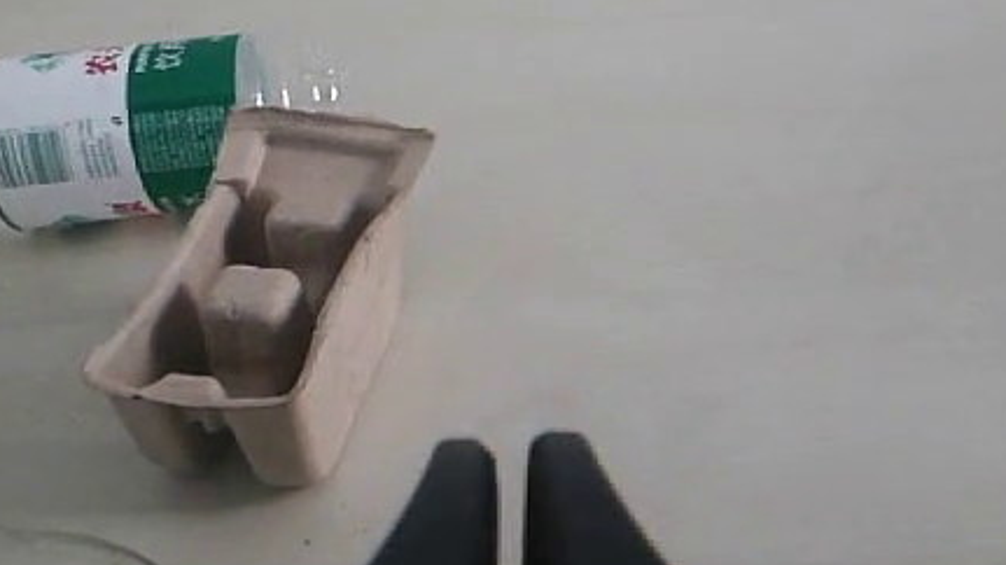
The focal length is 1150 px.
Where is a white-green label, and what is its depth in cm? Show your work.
Pixel: (96, 131)
Endpoints: (111, 48), (128, 215)
Apparent size = √((128 - 111)² + (215 - 48)²) = 168 px
Real size ≈ 6.0 cm
Distance from the camera = focal length × real size / apparent size = 1150 × 6.0 / 168 = 41.1 cm
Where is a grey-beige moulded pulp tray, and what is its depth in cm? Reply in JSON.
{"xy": [274, 297], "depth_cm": 32.6}
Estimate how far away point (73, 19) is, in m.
0.573
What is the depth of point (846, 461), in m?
0.323
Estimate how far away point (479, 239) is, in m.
0.413
